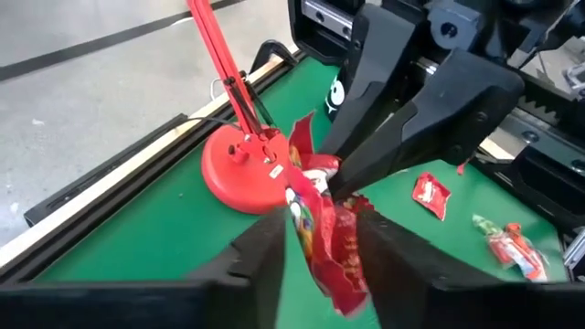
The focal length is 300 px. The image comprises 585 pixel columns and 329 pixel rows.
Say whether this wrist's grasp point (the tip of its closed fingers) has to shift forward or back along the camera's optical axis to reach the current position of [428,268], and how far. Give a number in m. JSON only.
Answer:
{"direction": "back", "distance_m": 0.047}

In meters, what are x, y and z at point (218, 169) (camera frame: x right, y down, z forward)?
(-0.100, 0.003, 0.385)

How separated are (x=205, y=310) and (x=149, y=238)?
337 millimetres

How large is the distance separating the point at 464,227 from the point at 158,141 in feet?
1.81

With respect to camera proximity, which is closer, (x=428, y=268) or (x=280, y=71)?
(x=428, y=268)

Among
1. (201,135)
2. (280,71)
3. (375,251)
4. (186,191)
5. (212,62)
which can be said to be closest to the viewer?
(375,251)

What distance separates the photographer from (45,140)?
1.16 metres

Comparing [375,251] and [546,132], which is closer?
[375,251]

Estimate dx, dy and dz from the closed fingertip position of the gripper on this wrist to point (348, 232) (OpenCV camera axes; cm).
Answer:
(1.0, 0.6, 0.3)

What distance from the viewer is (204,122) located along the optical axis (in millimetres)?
432

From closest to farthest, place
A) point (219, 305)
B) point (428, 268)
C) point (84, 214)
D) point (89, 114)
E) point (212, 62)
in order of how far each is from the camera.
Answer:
point (219, 305)
point (428, 268)
point (84, 214)
point (89, 114)
point (212, 62)

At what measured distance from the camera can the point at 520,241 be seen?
58.1cm

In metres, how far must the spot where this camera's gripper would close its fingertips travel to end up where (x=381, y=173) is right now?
0.03

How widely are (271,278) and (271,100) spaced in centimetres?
49.5

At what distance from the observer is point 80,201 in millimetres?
312

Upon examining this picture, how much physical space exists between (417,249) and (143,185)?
0.35 m

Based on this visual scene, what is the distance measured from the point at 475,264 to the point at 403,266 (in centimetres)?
55.4

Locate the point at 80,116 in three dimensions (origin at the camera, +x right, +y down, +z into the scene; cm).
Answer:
(-93.0, -22.0, 127.2)

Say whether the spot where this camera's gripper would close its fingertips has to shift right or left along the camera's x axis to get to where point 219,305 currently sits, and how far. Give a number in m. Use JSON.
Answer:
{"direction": "left", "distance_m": 0.020}

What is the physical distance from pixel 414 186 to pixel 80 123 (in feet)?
4.44

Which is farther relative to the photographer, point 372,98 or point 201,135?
point 201,135

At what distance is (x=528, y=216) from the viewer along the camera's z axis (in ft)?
2.21

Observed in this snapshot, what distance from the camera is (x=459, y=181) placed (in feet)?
2.10

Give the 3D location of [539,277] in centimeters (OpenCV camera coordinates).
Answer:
(45.3, 20.4, 54.2)

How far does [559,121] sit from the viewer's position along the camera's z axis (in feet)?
0.39

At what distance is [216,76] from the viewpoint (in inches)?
68.49

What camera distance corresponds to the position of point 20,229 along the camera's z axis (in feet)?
3.15
